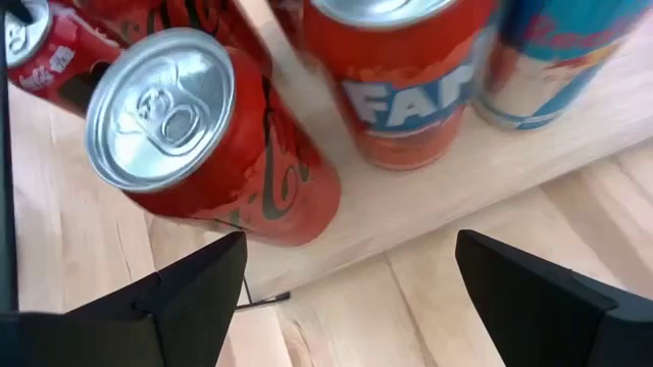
Query: Would a hand coming straight in from the right edge of the frame pass the red can seen at (198, 143)'s horizontal position before reaching the orange can seen at (391, 46)'s?
Result: no
Query: From the camera's view, the space between the orange can seen at (391, 46) and the red can seen at (198, 143) lies on which side of the orange can seen at (391, 46), right or left?
Result: left
Query: Turn the image a quarter turn counterclockwise. Which of the orange can seen at (391, 46) or the red can seen at (198, 143) would then be further left?
Result: the orange can
Query: Were the photo printed and hung upside down on a wall, which of the red can seen at (198, 143) or the orange can seen at (391, 46) would be seen nearer the ceiling?
Result: the red can
